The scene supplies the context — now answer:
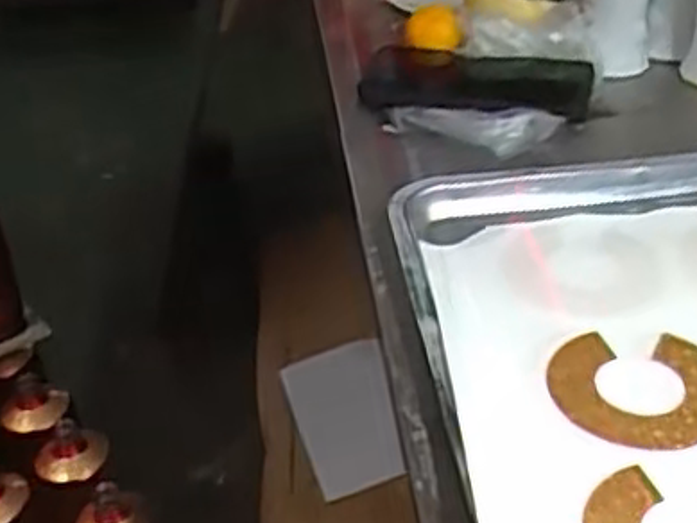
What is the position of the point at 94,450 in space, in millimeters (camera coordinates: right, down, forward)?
(-264, 197, 1103)

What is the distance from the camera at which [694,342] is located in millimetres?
507

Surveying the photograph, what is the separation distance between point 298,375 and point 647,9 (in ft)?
2.27

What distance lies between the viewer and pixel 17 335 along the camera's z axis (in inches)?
48.11

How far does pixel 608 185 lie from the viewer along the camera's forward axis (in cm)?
62.0

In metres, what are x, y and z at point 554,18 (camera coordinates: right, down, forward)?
(0.161, -0.189, 0.801)

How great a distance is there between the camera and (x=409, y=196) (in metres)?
0.61

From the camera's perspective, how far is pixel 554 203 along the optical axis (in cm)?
61.8

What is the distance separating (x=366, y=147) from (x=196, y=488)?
0.91m

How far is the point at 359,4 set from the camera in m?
1.02

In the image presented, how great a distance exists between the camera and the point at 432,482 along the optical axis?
0.43 meters

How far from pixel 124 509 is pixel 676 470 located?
2.242 feet

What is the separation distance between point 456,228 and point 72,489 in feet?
2.11

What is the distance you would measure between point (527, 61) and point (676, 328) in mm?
342

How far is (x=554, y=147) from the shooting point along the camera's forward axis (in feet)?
2.29

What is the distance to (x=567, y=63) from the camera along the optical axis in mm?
789

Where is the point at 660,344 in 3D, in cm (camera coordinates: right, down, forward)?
(15.3, 4.1, 50.7)
